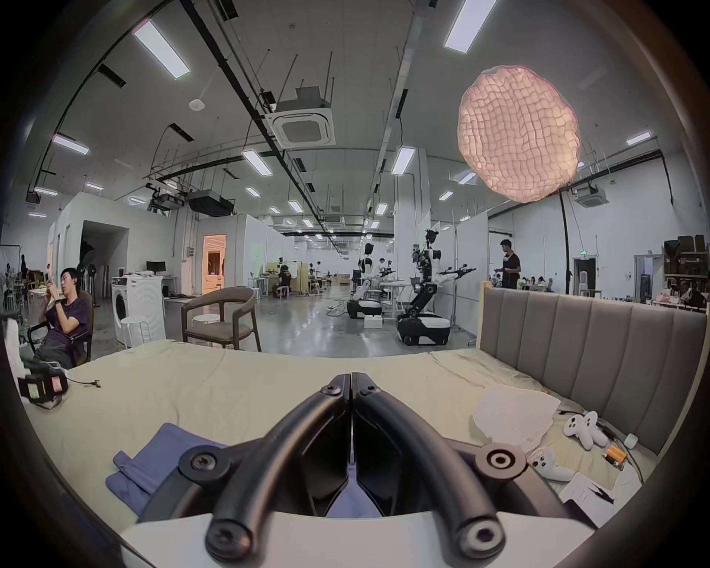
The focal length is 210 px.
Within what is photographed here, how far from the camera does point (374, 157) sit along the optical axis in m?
6.12

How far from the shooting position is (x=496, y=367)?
2.484 ft

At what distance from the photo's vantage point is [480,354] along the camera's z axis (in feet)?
3.07

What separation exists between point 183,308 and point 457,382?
189.0 cm

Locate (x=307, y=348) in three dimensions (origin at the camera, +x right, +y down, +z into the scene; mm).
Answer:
(-587, 792, 2476)

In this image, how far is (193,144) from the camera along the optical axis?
4231mm

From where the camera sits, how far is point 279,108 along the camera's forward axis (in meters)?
2.30

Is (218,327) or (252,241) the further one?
(252,241)

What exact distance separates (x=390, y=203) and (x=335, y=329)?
5284 millimetres

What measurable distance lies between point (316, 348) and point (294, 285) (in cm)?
515.7

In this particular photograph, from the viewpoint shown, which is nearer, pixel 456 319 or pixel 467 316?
pixel 467 316

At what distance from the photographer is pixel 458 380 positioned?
0.71 metres

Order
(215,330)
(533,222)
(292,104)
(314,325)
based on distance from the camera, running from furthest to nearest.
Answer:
(533,222)
(314,325)
(292,104)
(215,330)

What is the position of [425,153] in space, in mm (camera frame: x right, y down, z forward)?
(2247, -4194, 5630)

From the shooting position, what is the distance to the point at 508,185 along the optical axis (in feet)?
3.19

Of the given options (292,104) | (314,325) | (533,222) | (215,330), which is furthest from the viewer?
(533,222)

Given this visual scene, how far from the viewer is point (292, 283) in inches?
288.21

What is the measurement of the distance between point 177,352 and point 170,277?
7.19m

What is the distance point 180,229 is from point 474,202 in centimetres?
1152.3

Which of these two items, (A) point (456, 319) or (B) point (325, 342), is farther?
(A) point (456, 319)

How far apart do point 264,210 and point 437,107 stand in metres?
6.94

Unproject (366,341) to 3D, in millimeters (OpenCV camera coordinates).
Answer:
(152, 769, 2778)

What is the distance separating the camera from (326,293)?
7462 millimetres
